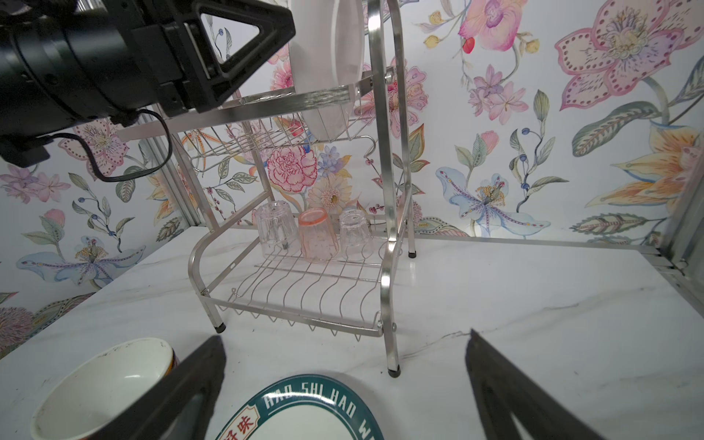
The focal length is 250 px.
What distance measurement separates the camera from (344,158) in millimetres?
605

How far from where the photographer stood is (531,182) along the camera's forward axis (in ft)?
1.599

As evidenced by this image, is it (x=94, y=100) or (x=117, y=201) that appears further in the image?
(x=117, y=201)

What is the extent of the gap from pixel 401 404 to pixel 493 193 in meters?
0.420

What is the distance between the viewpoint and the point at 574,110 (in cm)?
41.2

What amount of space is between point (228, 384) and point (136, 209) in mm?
638

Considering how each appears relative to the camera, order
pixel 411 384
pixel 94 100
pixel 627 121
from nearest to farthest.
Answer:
pixel 94 100, pixel 411 384, pixel 627 121

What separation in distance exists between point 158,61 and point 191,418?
0.558ft

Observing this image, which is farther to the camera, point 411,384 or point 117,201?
point 117,201

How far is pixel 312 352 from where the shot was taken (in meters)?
0.373

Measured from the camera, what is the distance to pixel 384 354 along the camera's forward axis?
0.351m

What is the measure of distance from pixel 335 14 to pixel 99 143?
78.0 cm

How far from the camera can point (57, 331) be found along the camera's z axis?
0.513 metres

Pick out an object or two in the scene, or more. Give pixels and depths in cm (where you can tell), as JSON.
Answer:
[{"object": "pink glass", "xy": [317, 234]}, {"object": "orange-banded bowl", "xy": [102, 385], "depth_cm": 30.6}, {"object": "teal-lettered plate", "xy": [304, 411], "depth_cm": 29.2}, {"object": "dish rack", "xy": [392, 228], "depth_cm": 30.7}]

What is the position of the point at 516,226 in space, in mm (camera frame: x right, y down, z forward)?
(373, 37, 527)

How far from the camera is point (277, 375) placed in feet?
1.157

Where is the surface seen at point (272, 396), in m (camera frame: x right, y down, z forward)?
(-0.085, 0.217, 0.303)

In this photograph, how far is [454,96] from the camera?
1.528ft
